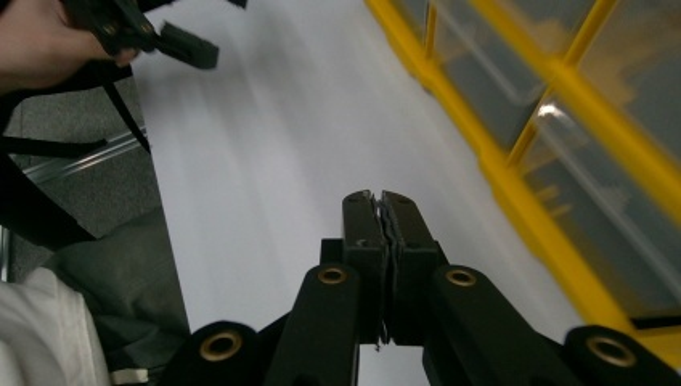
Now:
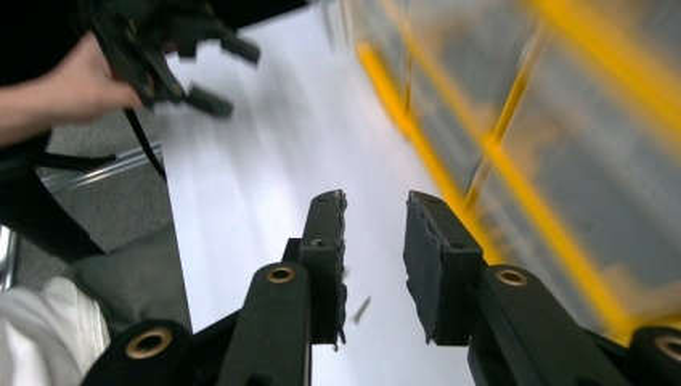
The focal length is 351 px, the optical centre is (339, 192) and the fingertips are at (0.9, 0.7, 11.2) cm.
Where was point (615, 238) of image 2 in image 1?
out of view
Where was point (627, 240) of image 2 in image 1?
out of view
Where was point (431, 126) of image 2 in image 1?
[468, 63]
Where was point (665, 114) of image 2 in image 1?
out of view
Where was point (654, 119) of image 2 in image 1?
out of view
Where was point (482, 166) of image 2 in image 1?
[544, 101]
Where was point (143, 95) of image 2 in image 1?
[103, 36]
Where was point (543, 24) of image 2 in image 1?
out of view
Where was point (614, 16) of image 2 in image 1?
out of view
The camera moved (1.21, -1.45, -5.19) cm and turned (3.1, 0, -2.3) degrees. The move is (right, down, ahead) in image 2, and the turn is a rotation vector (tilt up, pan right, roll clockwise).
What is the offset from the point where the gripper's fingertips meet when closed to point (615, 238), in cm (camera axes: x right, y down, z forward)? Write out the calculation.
In image 1: out of view, so can't triangulate
Estimated depth ≈ 15.3 cm
Right of the camera ≈ 12.2 cm
Down from the camera ≈ 2.0 cm
From the fingertips = (right, down, depth) - fingertips = (12.2, 2.0, 15.3) - (0.9, 0.7, 11.2) = (11.3, 1.3, 4.1) cm
Between the fingers? no
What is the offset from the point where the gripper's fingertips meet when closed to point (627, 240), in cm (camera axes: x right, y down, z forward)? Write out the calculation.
In image 1: out of view, so can't triangulate
Estimated depth ≈ 14.8 cm
Right of the camera ≈ 12.3 cm
Down from the camera ≈ 2.0 cm
From the fingertips = (right, down, depth) - fingertips = (12.3, 2.0, 14.8) - (0.9, 0.7, 11.2) = (11.4, 1.3, 3.6) cm
Between the fingers? no
